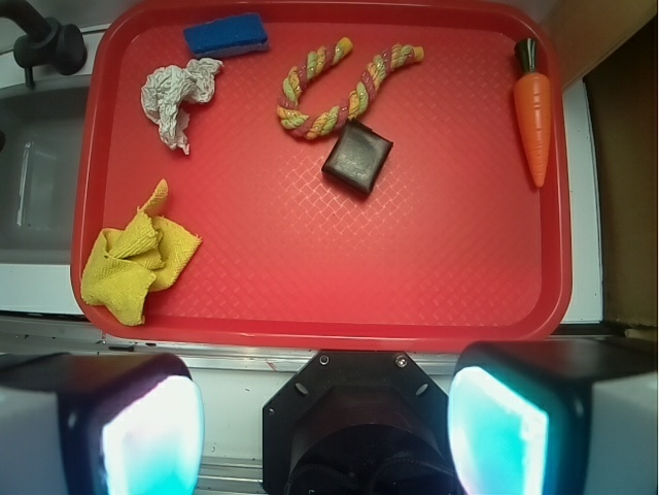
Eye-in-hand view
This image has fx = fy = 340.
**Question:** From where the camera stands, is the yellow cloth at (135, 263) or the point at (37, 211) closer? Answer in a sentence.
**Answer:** Comparing how far the yellow cloth at (135, 263) and the point at (37, 211) are from the camera, the nearer is the yellow cloth at (135, 263).

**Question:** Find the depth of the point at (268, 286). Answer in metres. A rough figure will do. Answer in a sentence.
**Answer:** The estimated depth of the point at (268, 286) from the camera is 0.28 m.

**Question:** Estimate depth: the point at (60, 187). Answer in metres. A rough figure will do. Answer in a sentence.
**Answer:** The estimated depth of the point at (60, 187) from the camera is 0.31 m.

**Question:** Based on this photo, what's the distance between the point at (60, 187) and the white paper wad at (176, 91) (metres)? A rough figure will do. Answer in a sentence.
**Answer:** The real-world distance between the point at (60, 187) and the white paper wad at (176, 91) is approximately 0.15 m.

